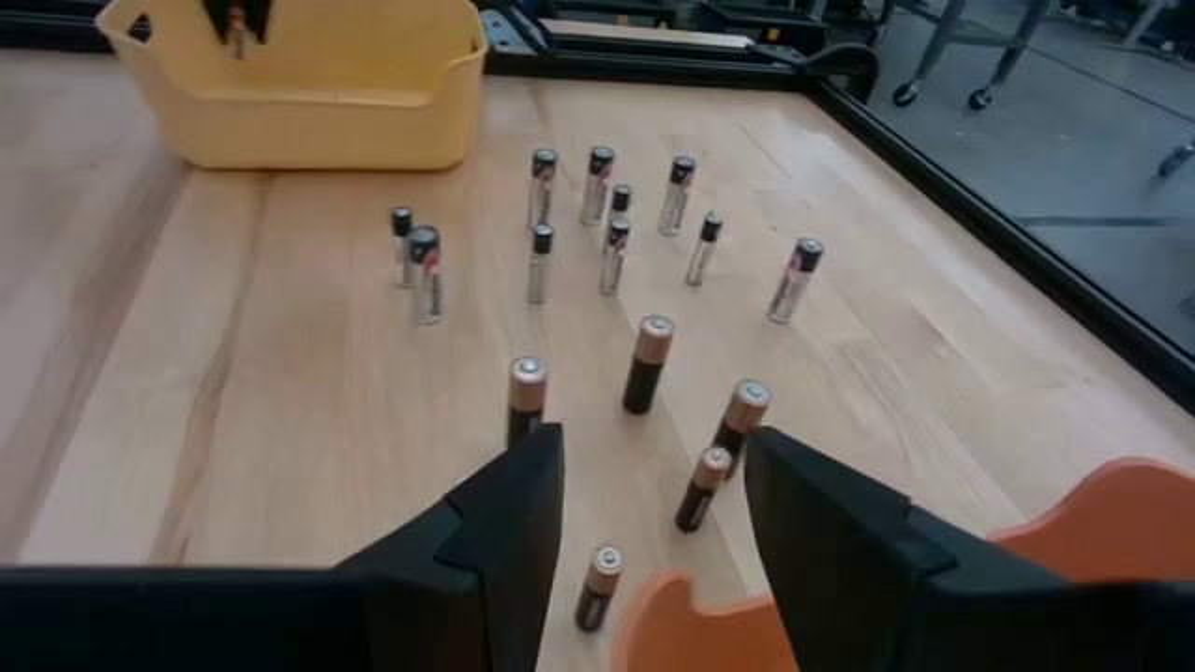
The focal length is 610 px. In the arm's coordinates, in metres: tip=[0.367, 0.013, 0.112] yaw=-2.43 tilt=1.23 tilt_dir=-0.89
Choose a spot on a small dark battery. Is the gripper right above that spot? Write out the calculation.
Small dark battery: pixel (716, 460)
Spot straight below the gripper: below the image
Error right in the image ~ 0.034 m
Error up in the image ~ 0.056 m
Image right, in the arm's axes = (cos(yaw), sin(yaw)) = (cos(-2.43), sin(-2.43)) = (-0.757, -0.653)
Image up, in the arm's axes = (-sin(yaw), cos(yaw)) = (0.653, -0.757)
Move = error right * image right + error up * image up = 0.034 * (-0.757, -0.653) + 0.056 * (0.653, -0.757) = (0.011, -0.065) m
New position = tip + move = (0.367, 0.013) + (0.011, -0.065) = (0.378, -0.052) m
Distance to move = sqrt(0.011**2 + (-0.065)**2) = 0.066 m
Lined up (within 0.02 m)? 0.066 >= 0.02, so no
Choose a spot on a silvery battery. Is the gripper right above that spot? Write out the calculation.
Silvery battery: pixel (682, 165)
Spot straight below the gripper: below the image
Error right in the image ~ 0.039 m
Error up in the image ~ 0.255 m
Image right, in the arm's axes = (cos(yaw), sin(yaw)) = (cos(-2.43), sin(-2.43)) = (-0.757, -0.653)
Image up, in the arm's axes = (-sin(yaw), cos(yaw)) = (0.653, -0.757)
Move = error right * image right + error up * image up = 0.039 * (-0.757, -0.653) + 0.255 * (0.653, -0.757) = (0.137, -0.219) m
New position = tip + move = (0.367, 0.013) + (0.137, -0.219) = (0.504, -0.206) m
Distance to move = sqrt(0.137**2 + (-0.219)**2) = 0.258 m
Lined up (within 0.02 m)? 0.258 >= 0.02, so no
